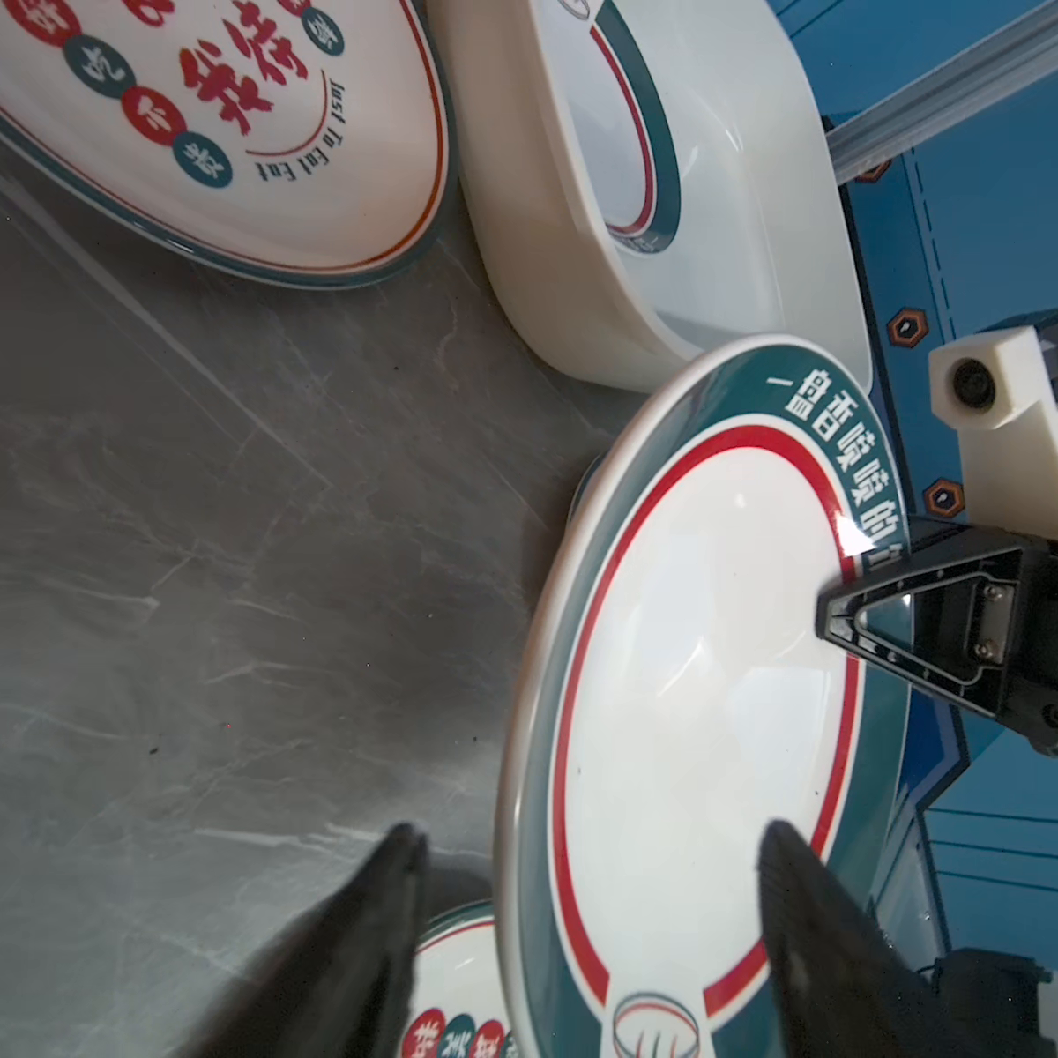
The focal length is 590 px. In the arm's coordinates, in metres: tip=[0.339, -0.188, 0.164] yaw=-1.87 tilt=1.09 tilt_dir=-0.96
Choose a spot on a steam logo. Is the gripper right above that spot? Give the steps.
Steam logo: pixel (651, 1019)
Spot straight below the gripper: (528, 851)
Error right in the image ≈ 0.069 m
Error up in the image ≈ -0.048 m
Image right, in the arm's axes = (cos(yaw), sin(yaw)) = (cos(-1.87), sin(-1.87)) = (-0.295, -0.956)
Image up, in the arm's axes = (-sin(yaw), cos(yaw)) = (0.956, -0.295)
Move = error right × image right + error up × image up = 0.069 × (-0.295, -0.956) + (-0.048) × (0.956, -0.295) = (-0.066, -0.052) m
Goal = tip + move = (0.339, -0.188) + (-0.066, -0.052) = (0.273, -0.240) m
Length of the move = √((-0.066)² + (-0.052)²) = 0.084 m
Lined up (within 0.02 m)? 0.084 ≥ 0.02, so no
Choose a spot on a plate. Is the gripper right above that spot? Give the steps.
Plate: pixel (246, 126)
Spot straight below the gripper: (528, 851)
Error right in the image ≈ -0.033 m
Error up in the image ≈ 0.222 m
Image right, in the arm's axes = (cos(yaw), sin(yaw)) = (cos(-1.87), sin(-1.87)) = (-0.295, -0.956)
Image up, in the arm's axes = (-sin(yaw), cos(yaw)) = (0.956, -0.295)
Move = error right × image right + error up × image up = -0.033 × (-0.295, -0.956) + 0.222 × (0.956, -0.295) = (0.222, -0.034) m
Goal = tip + move = (0.339, -0.188) + (0.222, -0.034) = (0.561, -0.222) m
Length of the move = √(0.222² + (-0.034)²) = 0.225 m
Lined up (within 0.02 m)? 0.225 ≥ 0.02, so no
